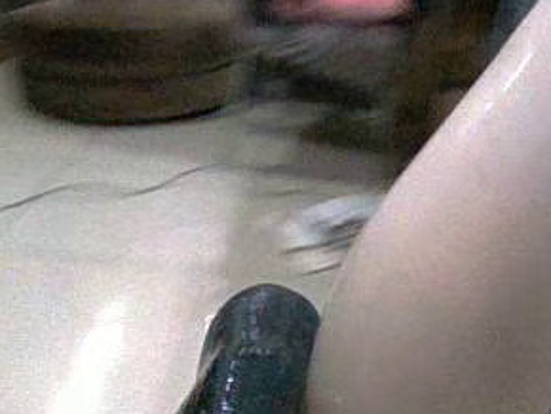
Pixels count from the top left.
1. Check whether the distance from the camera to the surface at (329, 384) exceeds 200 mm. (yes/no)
no
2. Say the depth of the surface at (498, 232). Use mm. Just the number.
57
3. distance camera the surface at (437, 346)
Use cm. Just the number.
6.0
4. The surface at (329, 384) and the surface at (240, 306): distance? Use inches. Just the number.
0.9
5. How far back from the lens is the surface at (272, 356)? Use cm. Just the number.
7.3
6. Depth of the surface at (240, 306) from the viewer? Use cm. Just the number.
8.7
